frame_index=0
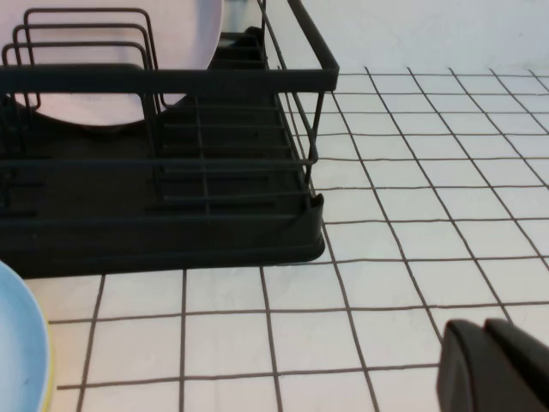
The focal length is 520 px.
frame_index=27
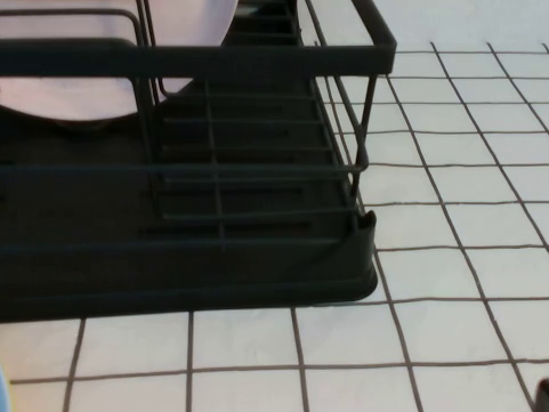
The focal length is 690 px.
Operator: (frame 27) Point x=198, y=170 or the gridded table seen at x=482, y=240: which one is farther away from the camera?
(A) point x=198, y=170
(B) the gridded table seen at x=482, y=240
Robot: (B) the gridded table seen at x=482, y=240
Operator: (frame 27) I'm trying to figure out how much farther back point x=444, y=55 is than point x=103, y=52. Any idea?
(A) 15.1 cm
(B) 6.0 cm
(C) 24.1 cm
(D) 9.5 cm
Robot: (C) 24.1 cm
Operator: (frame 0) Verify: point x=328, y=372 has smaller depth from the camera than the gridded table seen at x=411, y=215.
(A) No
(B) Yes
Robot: (B) Yes
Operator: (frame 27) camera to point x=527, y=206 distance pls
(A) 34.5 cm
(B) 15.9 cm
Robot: (A) 34.5 cm
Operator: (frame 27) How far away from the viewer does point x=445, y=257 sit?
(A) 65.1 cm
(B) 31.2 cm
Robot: (B) 31.2 cm
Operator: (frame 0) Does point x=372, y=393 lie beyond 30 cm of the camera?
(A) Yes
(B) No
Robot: (B) No
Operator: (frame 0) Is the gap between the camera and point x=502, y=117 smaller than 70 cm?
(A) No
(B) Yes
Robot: (B) Yes
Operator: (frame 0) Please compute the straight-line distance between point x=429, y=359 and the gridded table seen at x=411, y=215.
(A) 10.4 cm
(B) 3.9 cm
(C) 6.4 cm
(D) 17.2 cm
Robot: (A) 10.4 cm
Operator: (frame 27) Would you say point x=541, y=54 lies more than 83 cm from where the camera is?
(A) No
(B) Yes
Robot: (A) No
